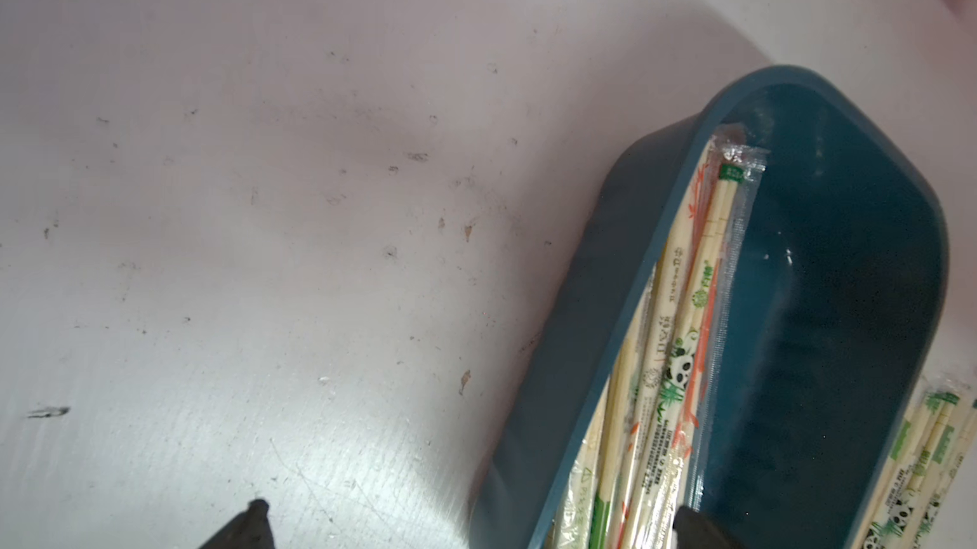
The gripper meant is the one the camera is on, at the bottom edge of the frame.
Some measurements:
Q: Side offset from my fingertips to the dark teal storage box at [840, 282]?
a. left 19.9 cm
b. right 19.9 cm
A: b. right 19.9 cm
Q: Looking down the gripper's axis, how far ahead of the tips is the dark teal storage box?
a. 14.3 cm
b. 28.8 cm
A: a. 14.3 cm
